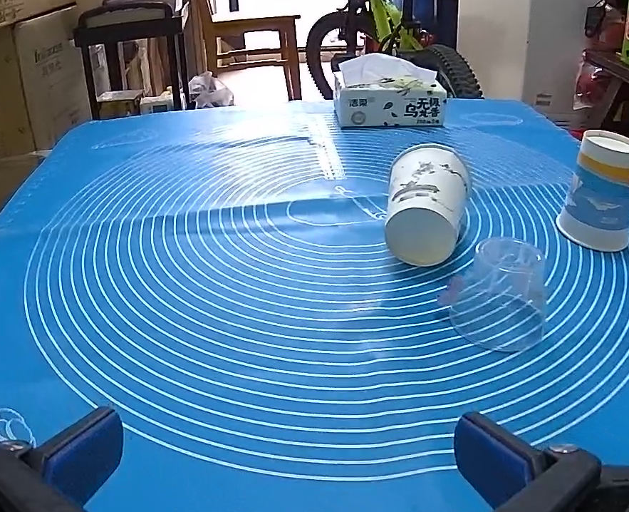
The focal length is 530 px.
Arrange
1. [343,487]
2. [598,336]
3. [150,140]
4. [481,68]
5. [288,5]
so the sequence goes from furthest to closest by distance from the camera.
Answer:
[288,5]
[481,68]
[150,140]
[598,336]
[343,487]

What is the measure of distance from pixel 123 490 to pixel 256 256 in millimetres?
204

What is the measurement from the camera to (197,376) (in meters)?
0.279

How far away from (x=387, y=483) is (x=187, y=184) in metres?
0.361

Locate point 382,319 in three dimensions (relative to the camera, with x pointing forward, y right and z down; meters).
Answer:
(0.319, 0.041, 0.038)

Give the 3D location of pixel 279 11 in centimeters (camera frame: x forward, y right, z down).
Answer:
(191.6, -12.8, -95.5)

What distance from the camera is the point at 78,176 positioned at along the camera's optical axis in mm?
530

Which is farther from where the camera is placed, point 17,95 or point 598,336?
point 17,95

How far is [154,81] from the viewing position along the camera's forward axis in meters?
1.639

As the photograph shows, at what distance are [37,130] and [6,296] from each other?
62.3 cm

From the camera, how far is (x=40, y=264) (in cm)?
38.0

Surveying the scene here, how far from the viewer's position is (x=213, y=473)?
225 mm

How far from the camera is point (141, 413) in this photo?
255 millimetres

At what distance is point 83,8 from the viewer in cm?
81.3

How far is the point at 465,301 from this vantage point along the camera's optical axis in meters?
0.330

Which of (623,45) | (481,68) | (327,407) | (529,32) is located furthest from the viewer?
(481,68)

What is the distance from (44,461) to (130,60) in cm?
143.9

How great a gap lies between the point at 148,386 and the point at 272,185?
0.261m

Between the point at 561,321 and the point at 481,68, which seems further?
the point at 481,68

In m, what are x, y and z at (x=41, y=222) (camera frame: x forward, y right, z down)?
(0.444, -0.250, -0.034)

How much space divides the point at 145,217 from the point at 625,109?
4.111 ft

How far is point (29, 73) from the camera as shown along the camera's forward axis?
79.3 centimetres

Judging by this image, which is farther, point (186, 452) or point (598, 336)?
point (598, 336)
